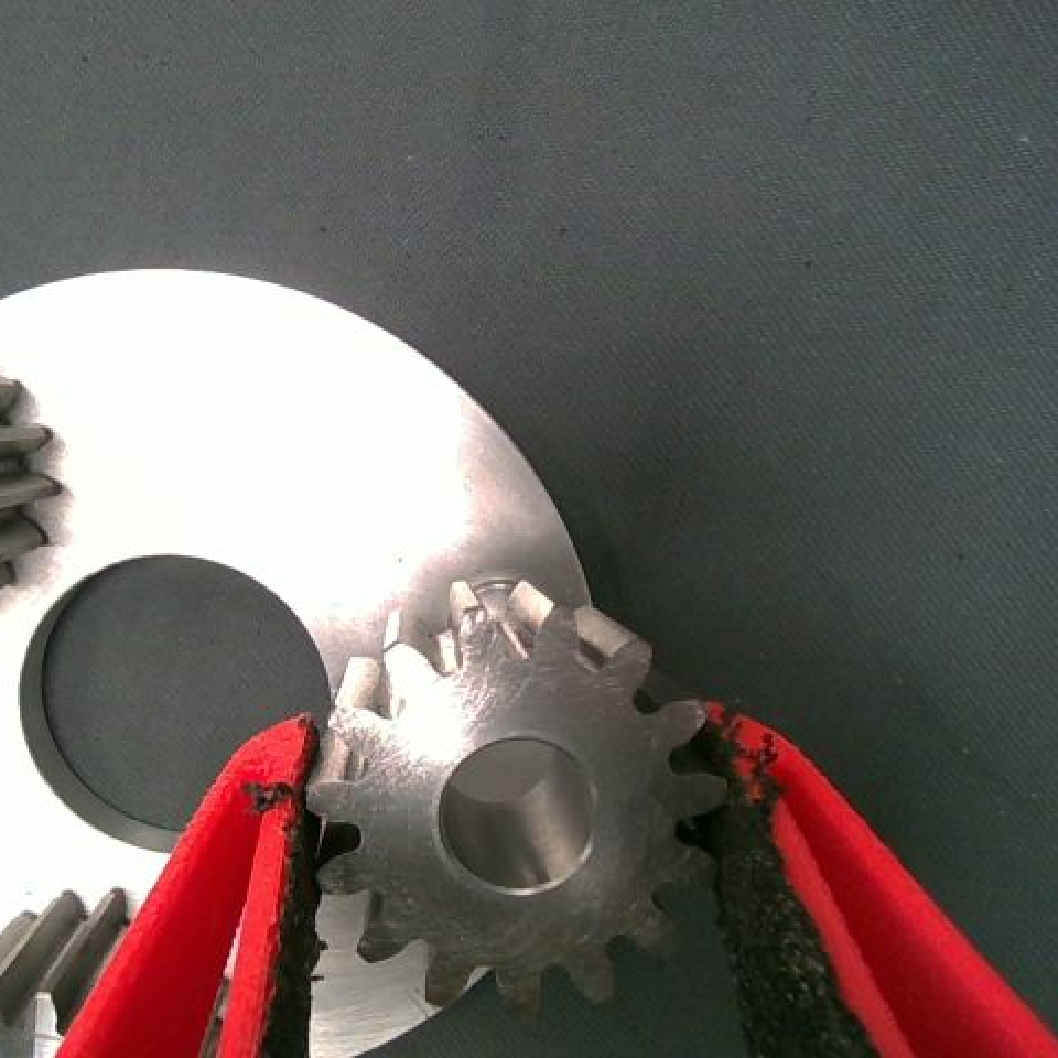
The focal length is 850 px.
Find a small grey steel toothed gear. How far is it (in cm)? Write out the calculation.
Location: (516, 715)
Endpoints: (439, 1003), (589, 607)
Size in the image = √((589 − 439)² + (1003 − 607)²) = 423 px
Real size ≈ 4.2 cm
Distance = focal length × real size / size in the image = 850 × 4.2 / 423 = 8.4 cm
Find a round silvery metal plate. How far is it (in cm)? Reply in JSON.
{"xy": [245, 428], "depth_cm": 13.0}
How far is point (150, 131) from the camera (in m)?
0.13
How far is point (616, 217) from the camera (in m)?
0.13
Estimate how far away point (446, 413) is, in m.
0.13
